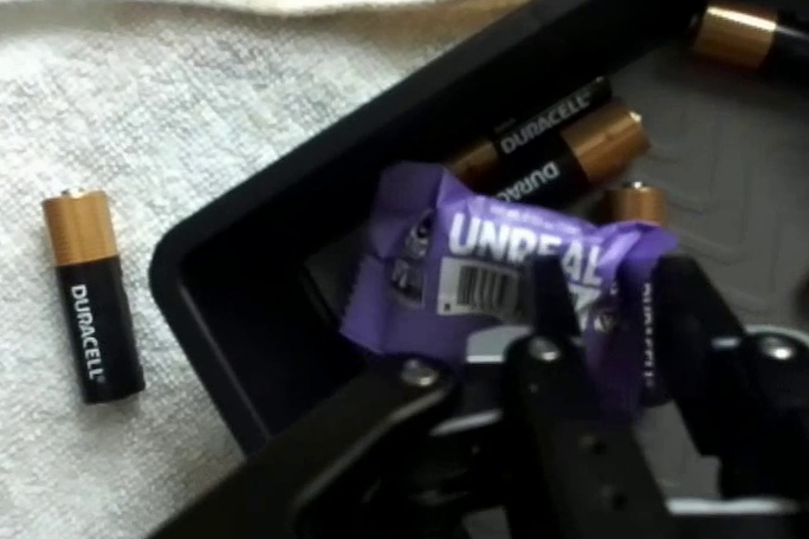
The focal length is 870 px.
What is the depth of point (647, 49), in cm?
19.8
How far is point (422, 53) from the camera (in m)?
0.20
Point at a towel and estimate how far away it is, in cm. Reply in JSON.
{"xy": [231, 80], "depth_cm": 20.3}
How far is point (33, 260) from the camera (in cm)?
20.6
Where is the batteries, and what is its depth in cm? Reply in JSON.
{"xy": [573, 156], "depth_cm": 18.7}
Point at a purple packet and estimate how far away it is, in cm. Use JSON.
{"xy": [467, 281], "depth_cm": 16.6}
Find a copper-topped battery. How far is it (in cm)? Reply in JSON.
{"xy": [95, 296], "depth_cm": 19.5}
